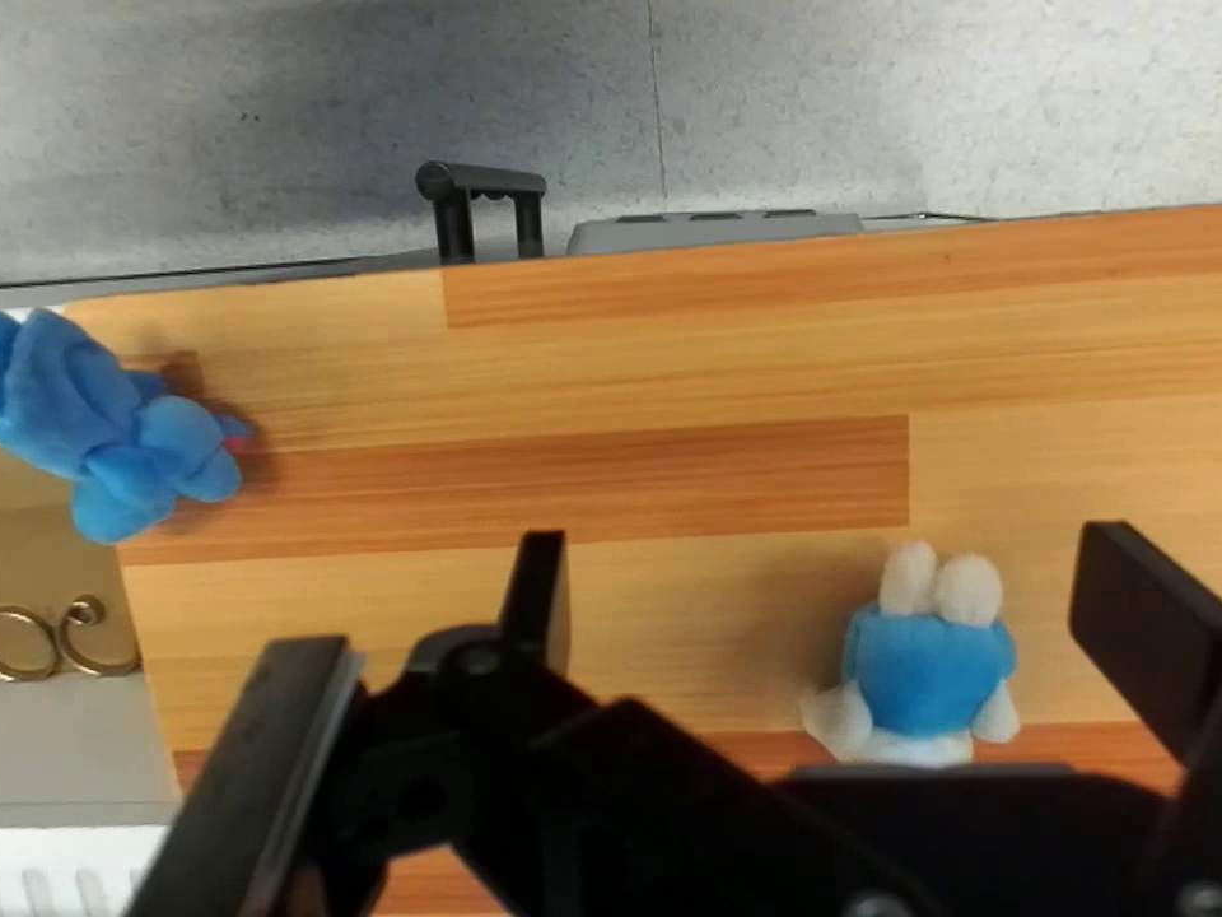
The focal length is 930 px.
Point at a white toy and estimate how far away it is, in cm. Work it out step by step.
Position in the image: (927, 674)
Edges: (842, 659), (1014, 650)
Apparent size = √((1014 - 842)² + (659 - 650)²) = 172 px
True size ≈ 4.4 cm
Distance = focal length × true size / apparent size = 930 × 4.4 / 172 = 23.8 cm
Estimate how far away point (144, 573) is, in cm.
27.3
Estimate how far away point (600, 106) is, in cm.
79.2
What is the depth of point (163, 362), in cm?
25.7
